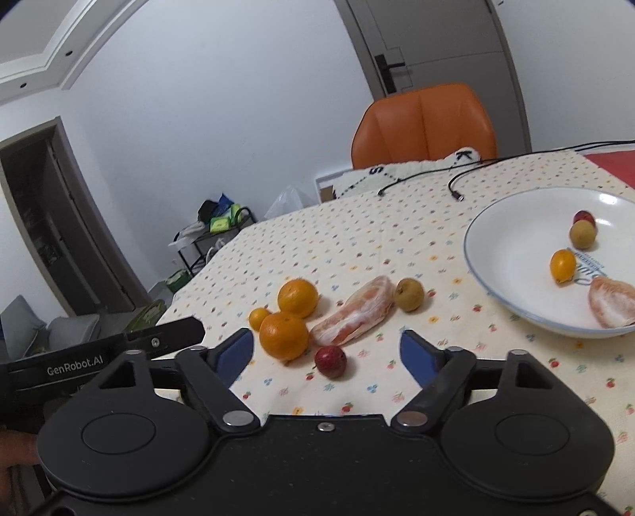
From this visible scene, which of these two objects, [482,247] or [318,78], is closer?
[482,247]

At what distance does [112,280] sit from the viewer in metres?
2.336

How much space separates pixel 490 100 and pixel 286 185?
1368 millimetres

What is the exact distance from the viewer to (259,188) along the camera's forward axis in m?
1.892

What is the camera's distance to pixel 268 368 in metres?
0.238

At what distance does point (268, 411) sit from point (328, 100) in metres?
1.680

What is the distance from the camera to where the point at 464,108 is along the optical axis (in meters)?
0.698

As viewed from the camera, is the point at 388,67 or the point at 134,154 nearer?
the point at 388,67

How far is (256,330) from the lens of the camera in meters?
0.278

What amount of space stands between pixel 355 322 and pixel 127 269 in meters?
2.782

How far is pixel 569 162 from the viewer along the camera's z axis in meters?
0.356

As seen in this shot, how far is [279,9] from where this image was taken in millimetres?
1240

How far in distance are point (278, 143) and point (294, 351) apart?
1.704 meters

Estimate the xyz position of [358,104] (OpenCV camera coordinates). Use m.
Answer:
(0.182, -0.890, 1.503)

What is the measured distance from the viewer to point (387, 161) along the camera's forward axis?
907mm

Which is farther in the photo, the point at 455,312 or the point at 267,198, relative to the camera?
the point at 267,198

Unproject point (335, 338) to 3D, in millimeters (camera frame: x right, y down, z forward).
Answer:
(7, 61, 229)

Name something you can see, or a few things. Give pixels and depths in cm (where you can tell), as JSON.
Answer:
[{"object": "small red fruit", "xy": [330, 360], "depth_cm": 20.0}, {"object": "white bowl", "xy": [512, 254], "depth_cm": 23.2}, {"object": "small orange", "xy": [258, 318]}, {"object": "brownish little fruit", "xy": [409, 294], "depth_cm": 22.9}]
